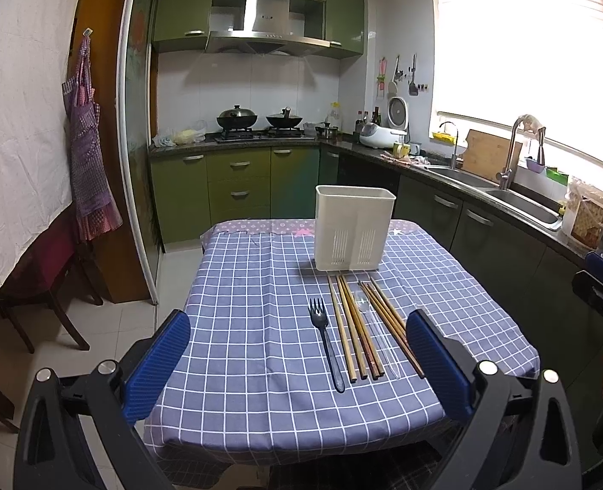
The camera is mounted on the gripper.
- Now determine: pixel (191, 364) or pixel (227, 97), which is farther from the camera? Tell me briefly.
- It's pixel (227, 97).
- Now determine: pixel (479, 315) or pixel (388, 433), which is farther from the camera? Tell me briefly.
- It's pixel (479, 315).
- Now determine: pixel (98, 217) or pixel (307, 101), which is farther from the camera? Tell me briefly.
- It's pixel (307, 101).
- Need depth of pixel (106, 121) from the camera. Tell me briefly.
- Its depth is about 33.9 inches.
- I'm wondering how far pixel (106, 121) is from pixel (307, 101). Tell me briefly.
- I'd say 73.5 inches.
